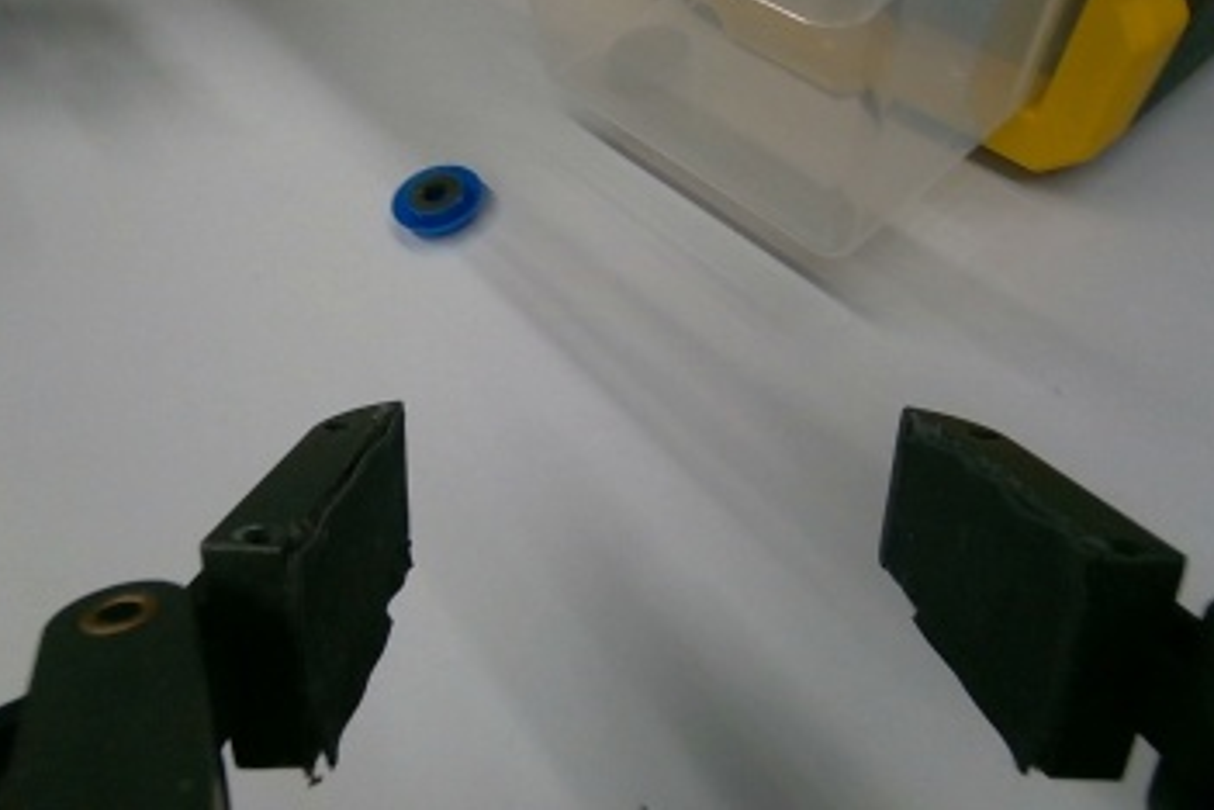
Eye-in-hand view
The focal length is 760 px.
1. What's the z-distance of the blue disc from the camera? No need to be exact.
0.24 meters
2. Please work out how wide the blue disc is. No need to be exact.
0.03 meters
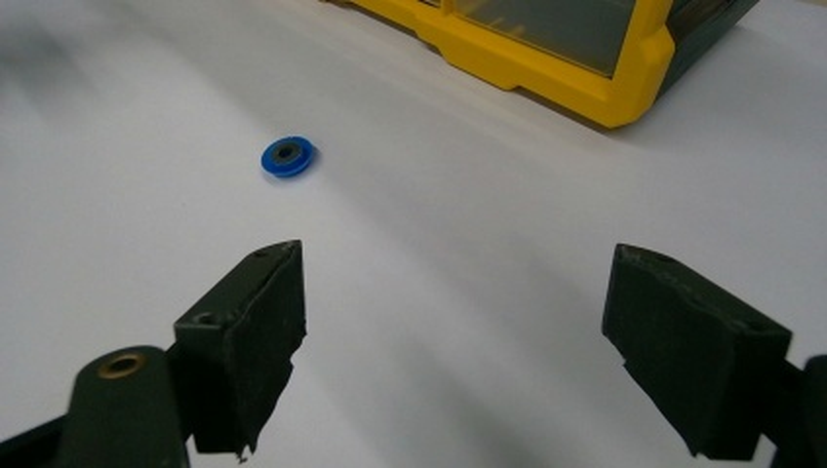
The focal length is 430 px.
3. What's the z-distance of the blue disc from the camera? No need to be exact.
0.24 meters
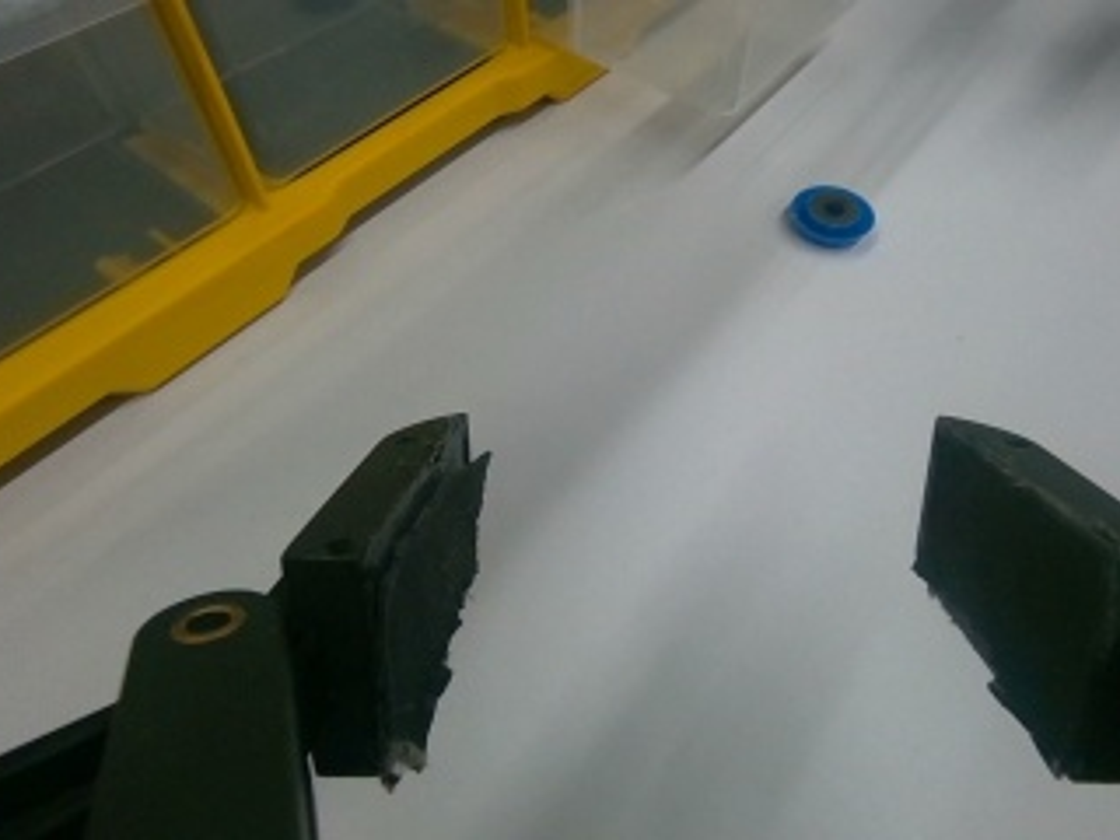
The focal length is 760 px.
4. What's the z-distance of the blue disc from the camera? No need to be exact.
0.27 meters
